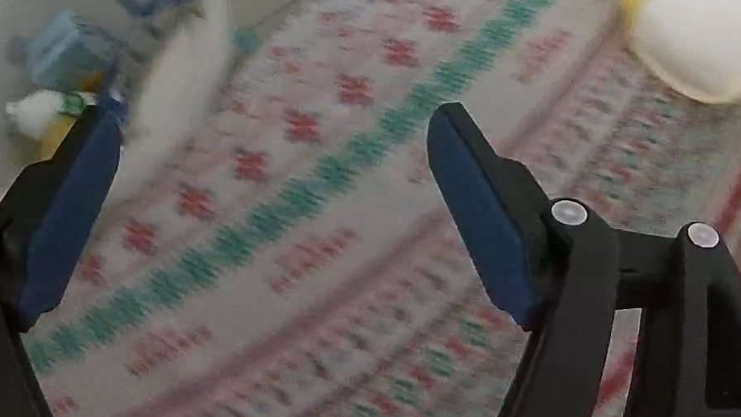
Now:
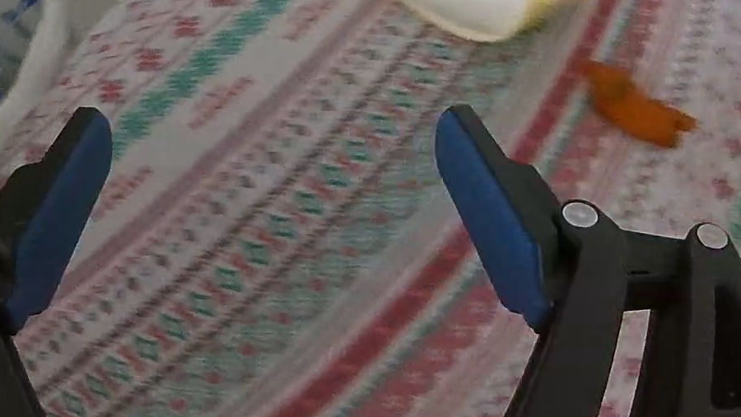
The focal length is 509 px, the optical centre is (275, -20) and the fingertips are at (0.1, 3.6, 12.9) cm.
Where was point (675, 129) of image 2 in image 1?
out of view
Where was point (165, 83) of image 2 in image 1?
[376, 123]
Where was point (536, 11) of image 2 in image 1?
out of view
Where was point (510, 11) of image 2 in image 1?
[739, 76]
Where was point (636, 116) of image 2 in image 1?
out of view
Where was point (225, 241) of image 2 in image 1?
[440, 321]
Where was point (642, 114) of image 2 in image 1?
out of view
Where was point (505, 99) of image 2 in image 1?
[715, 164]
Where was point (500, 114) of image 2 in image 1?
[710, 180]
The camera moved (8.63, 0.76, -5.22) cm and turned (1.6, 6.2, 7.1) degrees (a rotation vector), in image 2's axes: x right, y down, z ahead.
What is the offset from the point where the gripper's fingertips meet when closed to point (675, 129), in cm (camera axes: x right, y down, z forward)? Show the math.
Same point in image 1: out of view, so can't triangulate
Depth ~ 19.6 cm
Right of the camera ~ 20.9 cm
Down from the camera ~ 7.8 cm
Offset = (right, down, depth) - fingertips = (20.9, 7.8, 19.6) - (0.1, 3.6, 12.9) = (20.8, 4.2, 6.7) cm
Between the fingers? no
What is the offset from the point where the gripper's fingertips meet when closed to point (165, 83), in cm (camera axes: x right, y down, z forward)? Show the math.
Same point in image 1: (376, 123)
Lens distortion: small
Without the rotation = (376, 123) rotated by (-1.6, -6.2, -7.1) degrees = (338, 126)
Shift in x = 338 - 165 = 173 px
Pixels from centre = 338 - 275 = 63 px
Depth = (focal length * move right - pixels from centre * move ahead) / shift = (509 * 8.63 - 63 * (-5.22)) / 173 = (4392.67 - (-328.86)) / 173 = 4721.53 / 173 = 27.3 cm
Right of the camera ~ -6.1 cm
Down from the camera ~ 5.7 cm
Offset = (right, down, depth) - fingertips = (-6.1, 5.7, 27.3) - (0.1, 3.6, 12.9) = (-6.2, 2.1, 14.4) cm
Between the fingers? no
